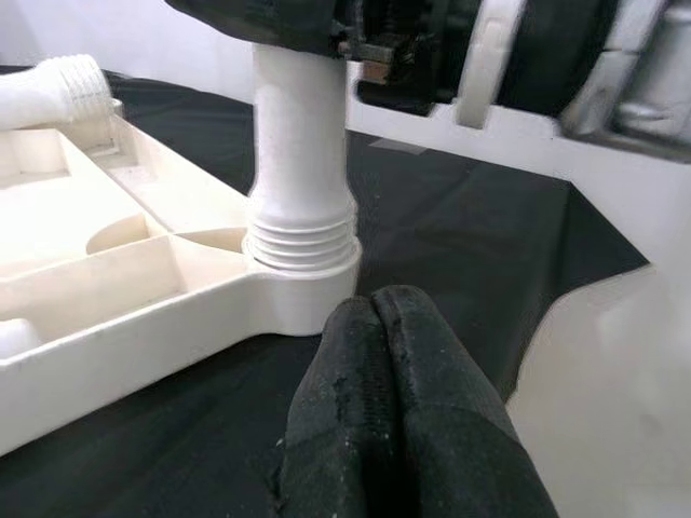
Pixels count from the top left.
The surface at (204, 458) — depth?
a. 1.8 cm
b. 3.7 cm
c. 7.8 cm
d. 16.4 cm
d. 16.4 cm
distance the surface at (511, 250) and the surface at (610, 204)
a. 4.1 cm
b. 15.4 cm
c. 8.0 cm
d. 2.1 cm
b. 15.4 cm
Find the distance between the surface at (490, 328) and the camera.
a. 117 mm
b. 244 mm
b. 244 mm
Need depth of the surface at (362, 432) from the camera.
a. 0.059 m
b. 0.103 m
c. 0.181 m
a. 0.059 m
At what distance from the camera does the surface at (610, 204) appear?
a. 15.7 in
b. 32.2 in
a. 15.7 in
